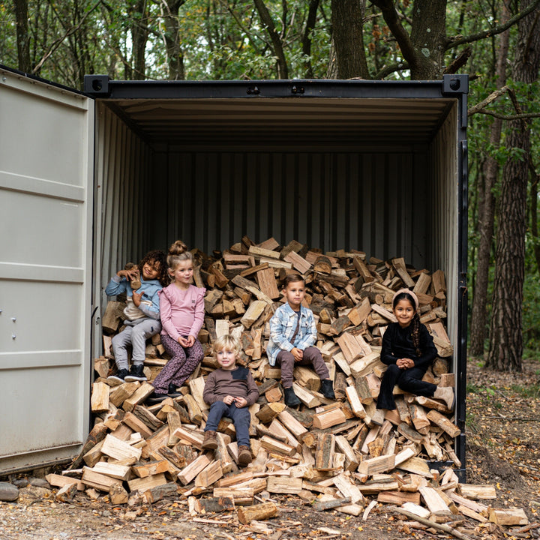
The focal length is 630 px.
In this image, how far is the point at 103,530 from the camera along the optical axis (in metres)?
4.39

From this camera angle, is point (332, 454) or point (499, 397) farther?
point (499, 397)

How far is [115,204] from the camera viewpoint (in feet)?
23.1

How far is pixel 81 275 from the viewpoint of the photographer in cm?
577

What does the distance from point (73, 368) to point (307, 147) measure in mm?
4894

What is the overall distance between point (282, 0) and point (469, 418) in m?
11.8

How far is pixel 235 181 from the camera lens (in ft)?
30.5

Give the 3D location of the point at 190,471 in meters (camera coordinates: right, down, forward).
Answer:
(-0.66, 1.65, 5.20)

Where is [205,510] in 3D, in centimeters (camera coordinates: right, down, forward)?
(-48, 180, 475)

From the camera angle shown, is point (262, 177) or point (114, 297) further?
point (262, 177)

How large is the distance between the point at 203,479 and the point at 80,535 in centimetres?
111

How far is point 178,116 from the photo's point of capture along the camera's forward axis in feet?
24.5

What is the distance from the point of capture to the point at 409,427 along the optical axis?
5891mm

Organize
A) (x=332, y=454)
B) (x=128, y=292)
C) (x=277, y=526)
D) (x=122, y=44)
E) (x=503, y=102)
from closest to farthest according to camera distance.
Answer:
(x=277, y=526), (x=332, y=454), (x=128, y=292), (x=503, y=102), (x=122, y=44)

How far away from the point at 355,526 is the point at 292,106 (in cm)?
411

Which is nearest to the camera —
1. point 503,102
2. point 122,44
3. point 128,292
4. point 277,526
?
point 277,526

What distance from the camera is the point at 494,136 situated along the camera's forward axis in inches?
637

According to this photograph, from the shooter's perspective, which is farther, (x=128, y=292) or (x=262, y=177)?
(x=262, y=177)

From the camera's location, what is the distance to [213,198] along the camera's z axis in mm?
9328

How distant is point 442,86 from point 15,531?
502 cm

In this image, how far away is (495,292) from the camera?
12.8 metres

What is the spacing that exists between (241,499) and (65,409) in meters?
1.83

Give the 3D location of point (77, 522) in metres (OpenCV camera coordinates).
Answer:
(-1.38, 1.81, 4.54)
